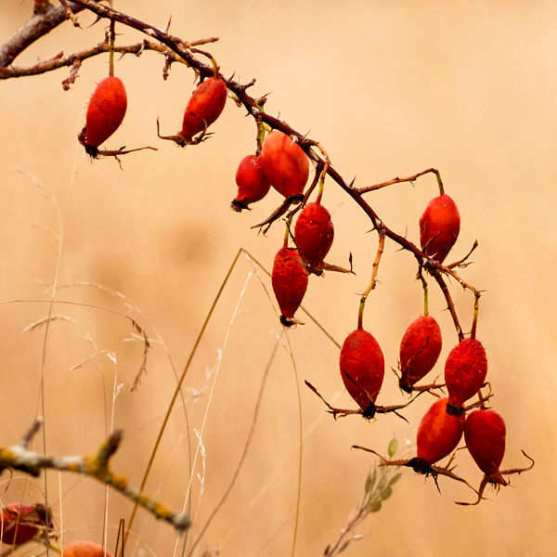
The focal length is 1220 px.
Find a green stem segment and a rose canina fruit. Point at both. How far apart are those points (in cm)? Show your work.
Green stem segment: pixel (372, 278), depth ≈ 25.9 cm
Rose canina fruit: pixel (362, 369), depth ≈ 26.7 cm
Difference in the image plane ≈ 2.0 cm
Depth difference = 26.7 - 25.9 = 0.8 cm
Straight-line distance = √(difference in the image plane² + depth difference²) = √(2.0² + 0.8²) = 2.2 cm
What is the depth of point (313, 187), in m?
0.263
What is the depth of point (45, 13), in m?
0.294
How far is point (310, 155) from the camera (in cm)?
26.5
